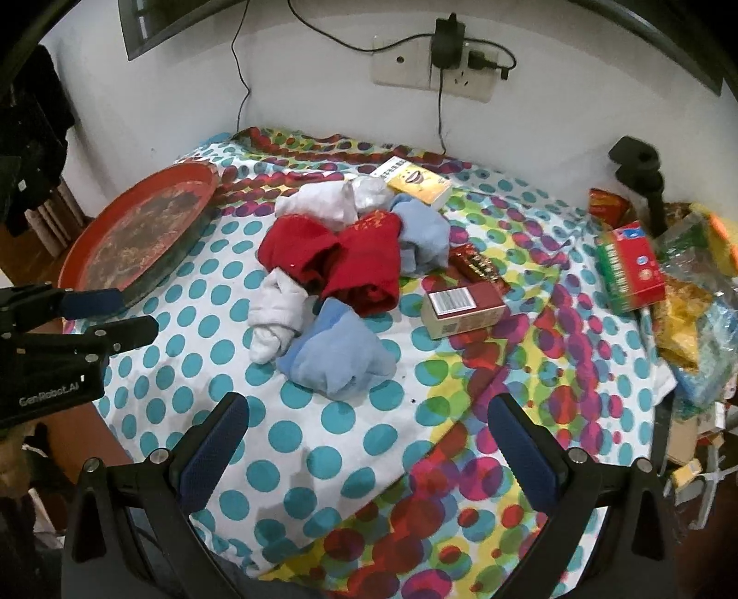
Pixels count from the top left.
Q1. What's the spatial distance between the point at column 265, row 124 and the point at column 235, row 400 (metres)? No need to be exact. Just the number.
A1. 0.54

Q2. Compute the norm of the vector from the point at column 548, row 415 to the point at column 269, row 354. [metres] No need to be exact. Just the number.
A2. 0.22

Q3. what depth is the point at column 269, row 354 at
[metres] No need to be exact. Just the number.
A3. 0.20

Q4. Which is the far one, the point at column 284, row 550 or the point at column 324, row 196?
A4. point at column 324, row 196

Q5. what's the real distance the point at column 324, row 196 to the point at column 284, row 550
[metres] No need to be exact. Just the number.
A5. 0.28

